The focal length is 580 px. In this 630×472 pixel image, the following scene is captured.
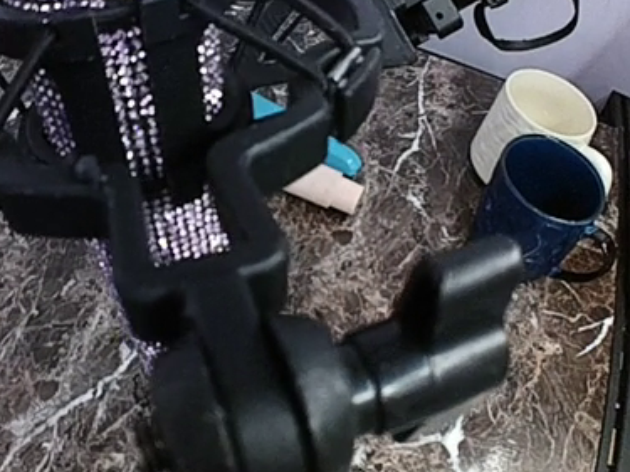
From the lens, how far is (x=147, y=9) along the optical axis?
81mm

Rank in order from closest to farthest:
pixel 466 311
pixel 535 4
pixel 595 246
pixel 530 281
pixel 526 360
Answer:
pixel 466 311 < pixel 526 360 < pixel 530 281 < pixel 595 246 < pixel 535 4

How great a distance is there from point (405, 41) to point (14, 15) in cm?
17.5

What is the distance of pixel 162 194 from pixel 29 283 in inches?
13.15

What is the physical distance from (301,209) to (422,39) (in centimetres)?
23.3

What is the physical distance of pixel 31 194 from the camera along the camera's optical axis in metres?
0.078

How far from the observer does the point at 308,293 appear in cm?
41.9

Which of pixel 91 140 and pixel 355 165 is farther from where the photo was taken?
pixel 355 165

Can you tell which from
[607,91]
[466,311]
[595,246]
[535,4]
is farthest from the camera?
[607,91]

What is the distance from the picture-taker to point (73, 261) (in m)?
0.403

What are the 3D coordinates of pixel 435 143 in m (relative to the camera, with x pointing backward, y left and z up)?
(-0.537, -0.116, 0.086)

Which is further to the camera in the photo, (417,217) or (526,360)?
(417,217)

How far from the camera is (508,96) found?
1.497 feet

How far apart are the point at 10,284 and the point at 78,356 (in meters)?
0.081

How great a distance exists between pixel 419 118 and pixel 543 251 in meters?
0.203

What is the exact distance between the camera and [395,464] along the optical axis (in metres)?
0.351

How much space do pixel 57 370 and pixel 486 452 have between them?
291 millimetres

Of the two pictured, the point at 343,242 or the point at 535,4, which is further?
the point at 535,4

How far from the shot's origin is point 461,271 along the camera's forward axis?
0.191 feet

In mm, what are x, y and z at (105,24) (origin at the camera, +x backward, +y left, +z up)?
(-81, 32, 33)

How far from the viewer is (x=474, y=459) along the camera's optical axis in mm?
358

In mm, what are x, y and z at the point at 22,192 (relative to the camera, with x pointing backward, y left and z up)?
(-78, 43, 6)

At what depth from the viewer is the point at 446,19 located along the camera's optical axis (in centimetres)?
23.3
